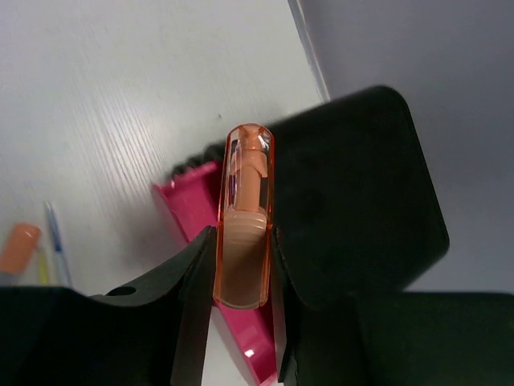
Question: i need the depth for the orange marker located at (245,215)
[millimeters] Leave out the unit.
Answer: 134

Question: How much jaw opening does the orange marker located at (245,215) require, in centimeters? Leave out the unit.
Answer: 2.3

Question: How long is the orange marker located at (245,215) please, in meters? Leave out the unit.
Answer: 0.080

